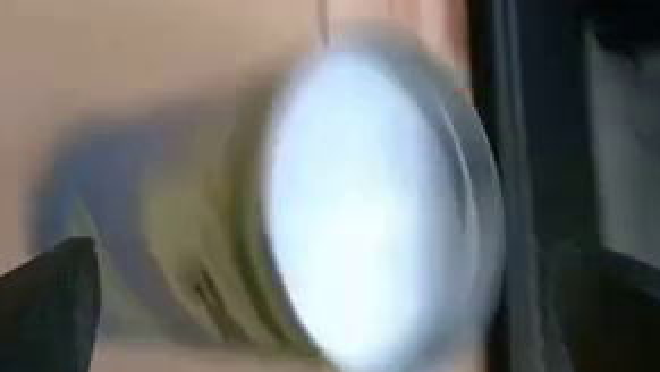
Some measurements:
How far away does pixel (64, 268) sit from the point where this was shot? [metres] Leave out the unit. 0.091
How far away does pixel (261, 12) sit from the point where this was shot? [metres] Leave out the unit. 0.256
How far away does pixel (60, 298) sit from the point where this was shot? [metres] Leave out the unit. 0.088
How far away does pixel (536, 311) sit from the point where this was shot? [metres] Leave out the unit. 0.405
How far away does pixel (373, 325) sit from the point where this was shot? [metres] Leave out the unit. 0.146
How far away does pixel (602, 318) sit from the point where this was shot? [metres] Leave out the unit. 0.098
